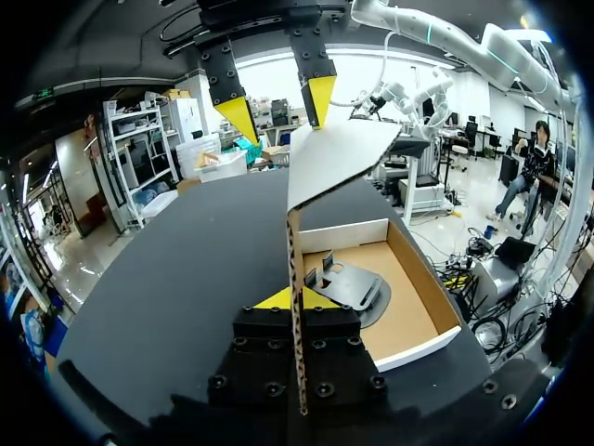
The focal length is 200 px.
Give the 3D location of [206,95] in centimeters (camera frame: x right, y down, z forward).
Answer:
(-231.6, -308.9, 382.5)

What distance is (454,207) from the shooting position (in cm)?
169.3

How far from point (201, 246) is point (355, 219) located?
294 mm

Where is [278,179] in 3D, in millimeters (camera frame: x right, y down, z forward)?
(-62, -121, 609)

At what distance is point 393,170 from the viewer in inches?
76.69

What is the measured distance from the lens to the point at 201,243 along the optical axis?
1.145ft

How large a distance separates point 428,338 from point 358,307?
0.087m

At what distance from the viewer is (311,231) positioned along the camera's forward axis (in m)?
0.271

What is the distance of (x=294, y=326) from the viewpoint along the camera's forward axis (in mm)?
72

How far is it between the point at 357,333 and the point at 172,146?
440.9 centimetres

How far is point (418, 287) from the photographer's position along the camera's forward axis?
0.621ft

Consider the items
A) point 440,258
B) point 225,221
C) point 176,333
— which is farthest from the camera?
point 440,258

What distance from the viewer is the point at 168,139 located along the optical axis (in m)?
3.134

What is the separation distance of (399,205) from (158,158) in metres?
3.852

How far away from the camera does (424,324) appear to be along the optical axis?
0.153 meters

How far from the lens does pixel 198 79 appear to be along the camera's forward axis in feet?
11.310

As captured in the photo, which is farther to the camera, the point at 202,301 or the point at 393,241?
the point at 393,241

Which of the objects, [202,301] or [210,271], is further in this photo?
[210,271]

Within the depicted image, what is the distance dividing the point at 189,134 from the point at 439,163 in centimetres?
438.7

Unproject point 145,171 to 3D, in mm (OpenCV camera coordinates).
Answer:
(-2467, -752, 2379)

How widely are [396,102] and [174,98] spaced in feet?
13.483

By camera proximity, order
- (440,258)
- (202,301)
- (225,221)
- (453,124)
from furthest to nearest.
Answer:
1. (453,124)
2. (440,258)
3. (225,221)
4. (202,301)

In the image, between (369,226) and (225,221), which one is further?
(225,221)
